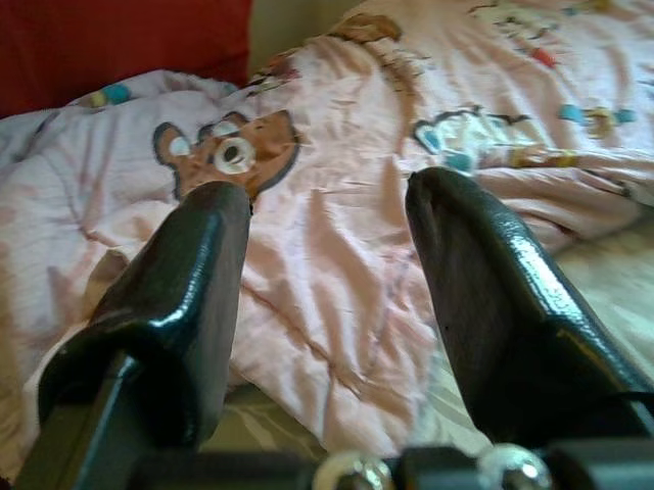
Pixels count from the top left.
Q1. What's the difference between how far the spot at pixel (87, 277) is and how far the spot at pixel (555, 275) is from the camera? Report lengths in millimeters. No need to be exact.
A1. 301mm

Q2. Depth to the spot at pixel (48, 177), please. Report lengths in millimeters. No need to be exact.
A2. 399mm

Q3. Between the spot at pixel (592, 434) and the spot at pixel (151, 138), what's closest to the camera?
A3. the spot at pixel (592, 434)

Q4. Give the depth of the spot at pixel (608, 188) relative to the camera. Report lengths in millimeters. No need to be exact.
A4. 423mm

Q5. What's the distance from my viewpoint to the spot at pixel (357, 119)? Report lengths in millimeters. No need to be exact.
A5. 585mm

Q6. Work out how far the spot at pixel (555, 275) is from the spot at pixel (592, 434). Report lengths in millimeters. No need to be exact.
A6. 25mm

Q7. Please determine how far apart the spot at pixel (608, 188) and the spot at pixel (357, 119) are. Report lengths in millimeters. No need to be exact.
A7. 321mm

